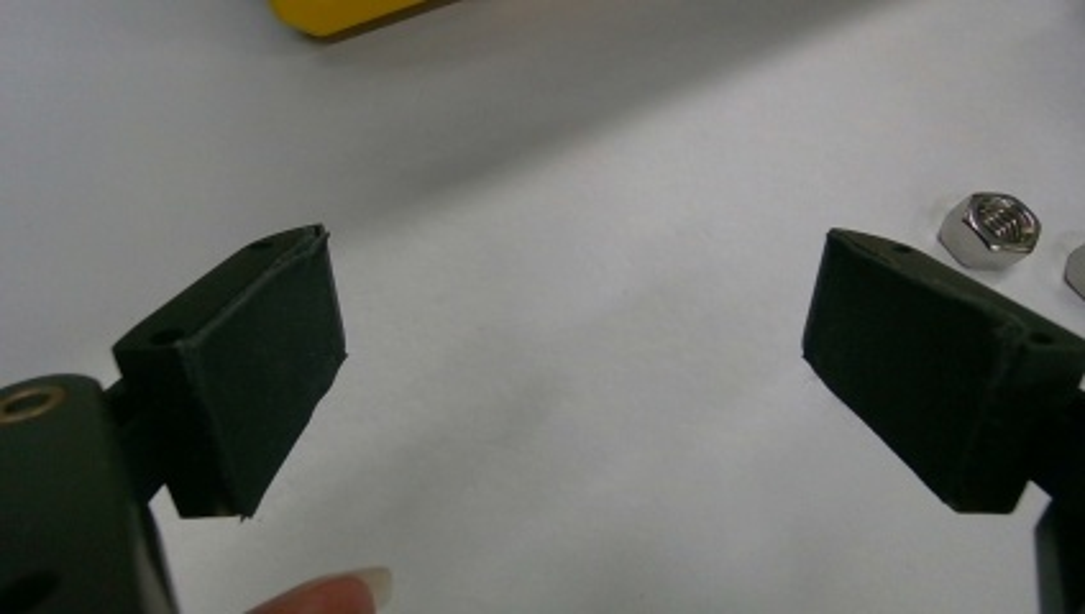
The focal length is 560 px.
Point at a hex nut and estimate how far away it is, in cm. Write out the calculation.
Position in the image: (989, 236)
Opposite edges: (961, 202), (1019, 260)
Span in the image = sqrt((1019 - 961)^2 + (260 - 202)^2) = 82 px
Real span ≈ 2.3 cm
Depth = focal length * real span / span in the image = 560 * 2.3 / 82 = 15.7 cm
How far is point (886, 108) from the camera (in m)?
0.201
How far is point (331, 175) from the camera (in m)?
0.180
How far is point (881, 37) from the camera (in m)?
0.217
